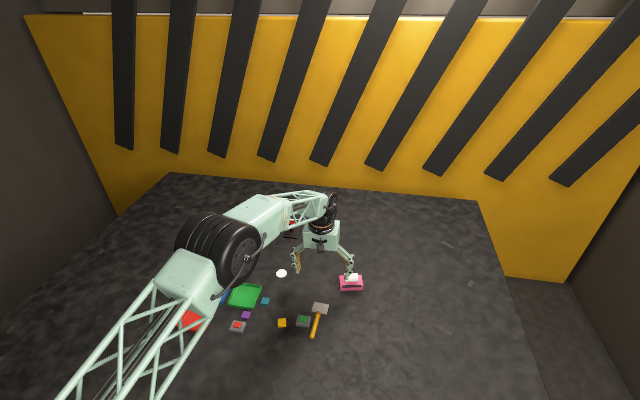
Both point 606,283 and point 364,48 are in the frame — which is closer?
point 364,48

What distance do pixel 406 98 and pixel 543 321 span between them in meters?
1.641

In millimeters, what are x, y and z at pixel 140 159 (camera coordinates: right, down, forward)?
(-1300, -293, 2316)

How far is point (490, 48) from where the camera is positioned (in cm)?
152.6

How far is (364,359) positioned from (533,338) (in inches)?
58.16

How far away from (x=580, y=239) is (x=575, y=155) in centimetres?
64.0

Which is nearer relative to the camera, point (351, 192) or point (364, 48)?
point (364, 48)

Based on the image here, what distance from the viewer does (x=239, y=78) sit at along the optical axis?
181.7 cm

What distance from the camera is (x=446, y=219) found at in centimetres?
161.6

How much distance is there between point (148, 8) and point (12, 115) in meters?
1.027

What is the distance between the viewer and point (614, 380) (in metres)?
1.719

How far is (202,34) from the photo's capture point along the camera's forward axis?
5.693 ft

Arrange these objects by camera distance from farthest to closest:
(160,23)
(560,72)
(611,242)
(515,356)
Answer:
1. (611,242)
2. (160,23)
3. (560,72)
4. (515,356)

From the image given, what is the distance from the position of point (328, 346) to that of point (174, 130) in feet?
5.604

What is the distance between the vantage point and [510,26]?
1463 millimetres

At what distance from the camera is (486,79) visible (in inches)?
62.50

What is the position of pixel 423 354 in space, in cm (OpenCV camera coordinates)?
(33.8, 50.5, 104.5)

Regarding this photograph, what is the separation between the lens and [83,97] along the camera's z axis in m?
2.104

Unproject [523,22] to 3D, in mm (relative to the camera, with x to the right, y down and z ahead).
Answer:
(920, -802, 1445)

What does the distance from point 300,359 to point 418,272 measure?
1.962 ft

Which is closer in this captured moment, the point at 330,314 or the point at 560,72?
the point at 330,314

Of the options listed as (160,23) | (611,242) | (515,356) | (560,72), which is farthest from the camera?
(611,242)

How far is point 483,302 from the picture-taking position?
3.961 ft
